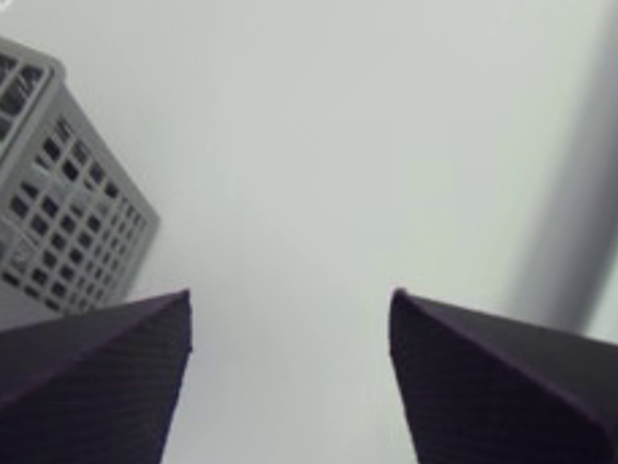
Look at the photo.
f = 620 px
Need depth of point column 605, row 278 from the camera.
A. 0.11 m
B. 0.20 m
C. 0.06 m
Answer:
B.
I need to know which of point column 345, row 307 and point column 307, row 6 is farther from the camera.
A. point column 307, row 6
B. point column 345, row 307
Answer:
A.
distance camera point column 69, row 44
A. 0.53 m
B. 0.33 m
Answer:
B.
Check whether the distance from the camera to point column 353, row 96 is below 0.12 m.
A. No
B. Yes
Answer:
A.
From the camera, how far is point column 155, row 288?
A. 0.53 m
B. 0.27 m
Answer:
B.
